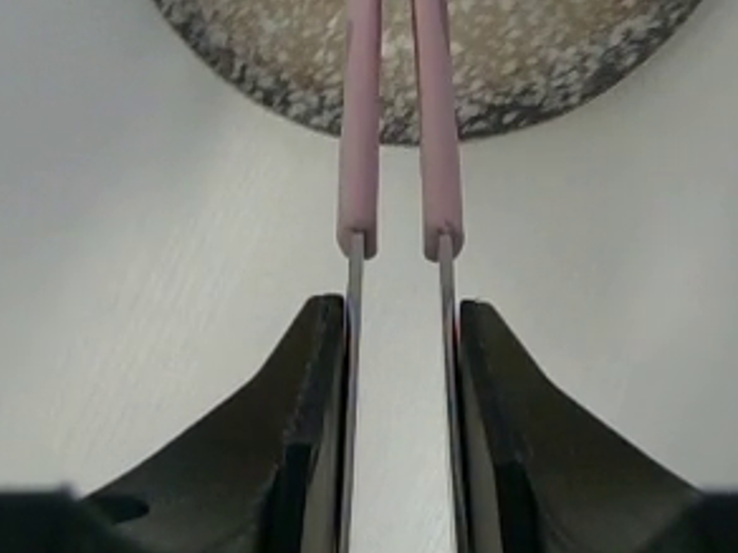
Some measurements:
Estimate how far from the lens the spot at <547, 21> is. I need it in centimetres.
39.1cm
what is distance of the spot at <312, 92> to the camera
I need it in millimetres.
408mm
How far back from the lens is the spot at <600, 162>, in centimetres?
40.0cm
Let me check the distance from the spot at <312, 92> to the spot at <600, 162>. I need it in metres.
0.122m
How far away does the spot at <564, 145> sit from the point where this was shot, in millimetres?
402mm
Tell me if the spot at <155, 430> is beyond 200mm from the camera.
Yes
